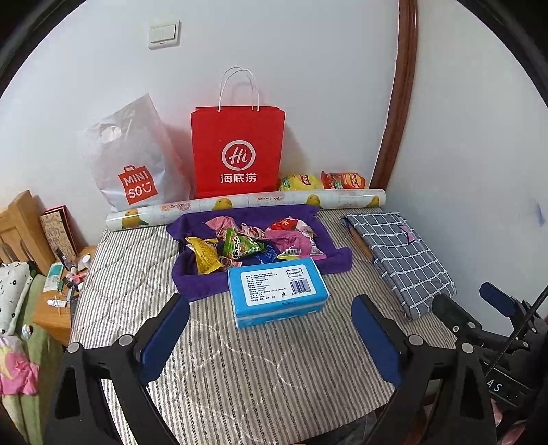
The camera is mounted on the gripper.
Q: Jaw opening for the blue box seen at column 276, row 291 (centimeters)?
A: 9.9 cm
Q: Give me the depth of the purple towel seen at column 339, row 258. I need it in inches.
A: 16.8 in
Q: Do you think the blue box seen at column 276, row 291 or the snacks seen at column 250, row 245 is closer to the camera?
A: The blue box
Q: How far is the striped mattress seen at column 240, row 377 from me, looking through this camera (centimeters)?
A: 26.5 cm
